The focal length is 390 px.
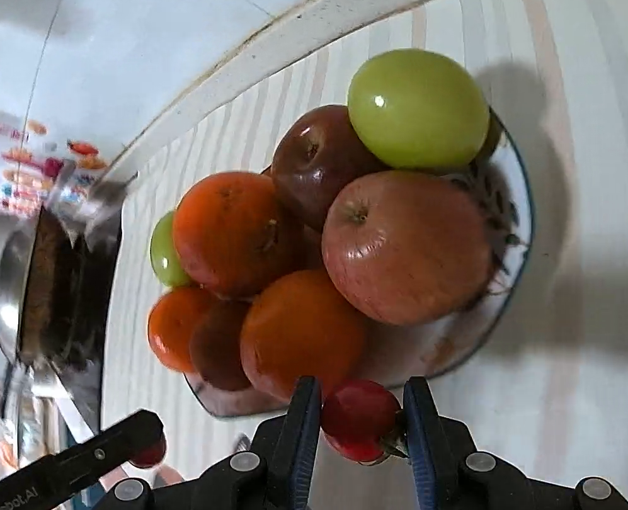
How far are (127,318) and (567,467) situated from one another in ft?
1.755

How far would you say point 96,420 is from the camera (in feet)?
1.844

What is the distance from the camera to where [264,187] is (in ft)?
0.691

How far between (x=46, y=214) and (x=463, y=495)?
0.737 meters

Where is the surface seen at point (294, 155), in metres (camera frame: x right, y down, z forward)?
(-0.010, -0.048, 0.183)

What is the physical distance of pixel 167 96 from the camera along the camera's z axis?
0.432 metres

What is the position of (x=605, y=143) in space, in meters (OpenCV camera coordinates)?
(0.130, -0.055, 0.136)

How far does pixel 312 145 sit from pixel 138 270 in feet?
1.357

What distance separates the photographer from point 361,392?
0.112 m

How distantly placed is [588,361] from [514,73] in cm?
15.4

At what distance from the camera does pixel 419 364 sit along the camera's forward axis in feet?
0.516

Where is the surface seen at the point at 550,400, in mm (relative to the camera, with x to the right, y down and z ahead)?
(97, 59, 130)

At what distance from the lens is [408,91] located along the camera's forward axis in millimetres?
132

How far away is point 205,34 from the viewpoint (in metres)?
0.324

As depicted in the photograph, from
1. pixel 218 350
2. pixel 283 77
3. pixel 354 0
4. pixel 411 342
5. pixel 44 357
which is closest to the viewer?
pixel 411 342

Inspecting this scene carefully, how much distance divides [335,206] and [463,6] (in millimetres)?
189

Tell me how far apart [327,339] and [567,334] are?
10.3 centimetres

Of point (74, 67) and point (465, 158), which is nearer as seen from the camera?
point (465, 158)

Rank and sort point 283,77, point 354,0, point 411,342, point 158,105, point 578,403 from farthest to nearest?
point 158,105
point 283,77
point 354,0
point 411,342
point 578,403

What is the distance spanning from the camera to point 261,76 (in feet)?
1.207

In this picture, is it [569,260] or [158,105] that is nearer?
[569,260]

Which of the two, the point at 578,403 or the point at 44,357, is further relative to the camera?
the point at 44,357

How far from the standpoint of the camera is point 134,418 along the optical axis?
0.168 m
